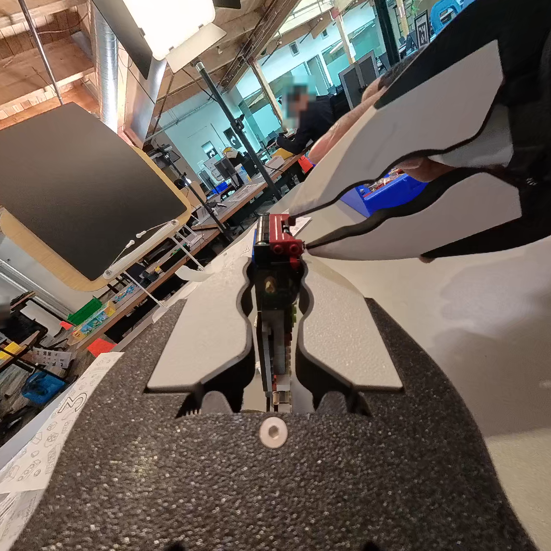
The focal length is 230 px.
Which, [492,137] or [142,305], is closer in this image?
[492,137]

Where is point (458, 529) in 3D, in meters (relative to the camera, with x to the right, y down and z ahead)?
(0.030, 0.042, 0.038)

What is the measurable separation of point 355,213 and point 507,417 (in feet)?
1.231

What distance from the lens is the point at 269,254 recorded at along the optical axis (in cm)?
11.3

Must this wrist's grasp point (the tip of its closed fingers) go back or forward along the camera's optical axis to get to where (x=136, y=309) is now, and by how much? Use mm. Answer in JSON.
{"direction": "forward", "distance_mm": 1561}

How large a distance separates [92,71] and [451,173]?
5.305 m

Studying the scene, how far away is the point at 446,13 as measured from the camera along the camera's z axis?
2.157 feet

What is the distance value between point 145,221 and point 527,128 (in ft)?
2.136

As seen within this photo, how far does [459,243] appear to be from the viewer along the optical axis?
10.8 cm

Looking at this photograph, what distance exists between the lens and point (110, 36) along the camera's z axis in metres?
2.481

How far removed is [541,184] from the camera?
0.094 meters

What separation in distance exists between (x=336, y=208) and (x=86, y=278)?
0.588 meters

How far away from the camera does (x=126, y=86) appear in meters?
3.899

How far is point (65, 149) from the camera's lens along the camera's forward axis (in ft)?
1.809

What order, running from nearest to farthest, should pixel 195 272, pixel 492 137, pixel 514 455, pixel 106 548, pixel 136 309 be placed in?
pixel 106 548, pixel 492 137, pixel 514 455, pixel 195 272, pixel 136 309

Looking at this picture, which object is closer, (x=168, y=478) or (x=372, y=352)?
(x=168, y=478)

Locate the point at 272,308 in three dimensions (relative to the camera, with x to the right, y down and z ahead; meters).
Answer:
(-0.002, 0.018, 0.125)

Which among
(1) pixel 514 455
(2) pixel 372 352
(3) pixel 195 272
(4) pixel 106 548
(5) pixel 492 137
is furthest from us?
(3) pixel 195 272

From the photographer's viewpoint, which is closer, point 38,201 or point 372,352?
point 372,352

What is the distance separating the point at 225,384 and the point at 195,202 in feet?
5.992

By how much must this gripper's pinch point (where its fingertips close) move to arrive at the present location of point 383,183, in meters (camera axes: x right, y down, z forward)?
(0.204, -0.163, 0.291)

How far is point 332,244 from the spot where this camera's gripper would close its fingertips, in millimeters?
39

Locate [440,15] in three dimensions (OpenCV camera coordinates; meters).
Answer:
(0.464, -0.734, 0.651)

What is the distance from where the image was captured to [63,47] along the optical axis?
10.478 feet

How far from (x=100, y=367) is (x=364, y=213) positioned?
1.751 ft

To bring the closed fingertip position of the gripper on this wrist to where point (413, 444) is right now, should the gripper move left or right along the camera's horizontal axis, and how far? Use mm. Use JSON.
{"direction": "right", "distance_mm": 30}

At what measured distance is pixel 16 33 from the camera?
2748 mm
